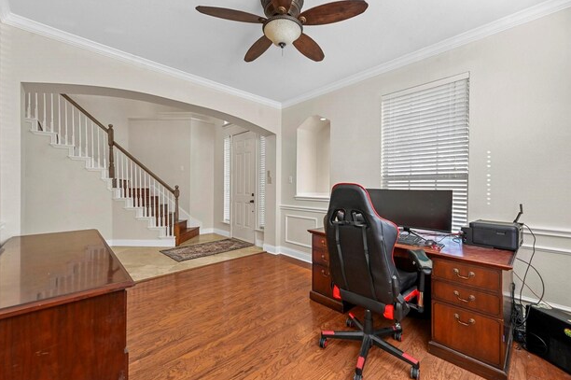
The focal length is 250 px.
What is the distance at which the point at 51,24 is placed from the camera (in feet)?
7.56

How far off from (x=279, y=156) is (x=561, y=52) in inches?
136

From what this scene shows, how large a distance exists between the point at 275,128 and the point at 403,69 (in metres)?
2.20

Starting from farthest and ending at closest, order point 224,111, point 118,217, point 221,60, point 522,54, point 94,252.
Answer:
point 118,217 → point 224,111 → point 221,60 → point 522,54 → point 94,252

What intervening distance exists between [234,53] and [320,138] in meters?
2.15

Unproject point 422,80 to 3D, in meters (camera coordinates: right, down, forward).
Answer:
(1.51, -1.20, 2.69)

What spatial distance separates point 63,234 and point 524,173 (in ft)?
12.6

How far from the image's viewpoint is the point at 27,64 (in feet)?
7.53

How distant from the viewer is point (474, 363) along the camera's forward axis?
161cm

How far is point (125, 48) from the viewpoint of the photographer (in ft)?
8.72

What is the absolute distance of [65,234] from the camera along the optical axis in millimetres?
2033

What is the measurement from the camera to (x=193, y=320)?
2.28 metres

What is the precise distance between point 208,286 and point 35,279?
211 centimetres

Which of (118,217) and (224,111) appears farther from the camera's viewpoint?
(118,217)

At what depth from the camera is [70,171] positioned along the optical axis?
4553mm

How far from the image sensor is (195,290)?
2.91m

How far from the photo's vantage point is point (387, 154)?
300 cm

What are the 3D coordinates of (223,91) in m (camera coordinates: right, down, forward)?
(-0.90, -1.45, 3.64)

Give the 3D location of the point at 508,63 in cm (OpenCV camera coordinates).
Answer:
(197, -112, 216)

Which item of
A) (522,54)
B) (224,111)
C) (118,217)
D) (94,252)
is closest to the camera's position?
(94,252)

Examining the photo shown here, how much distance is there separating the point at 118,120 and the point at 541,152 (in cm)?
736

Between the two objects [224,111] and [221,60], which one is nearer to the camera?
[221,60]

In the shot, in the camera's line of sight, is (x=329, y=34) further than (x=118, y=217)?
No
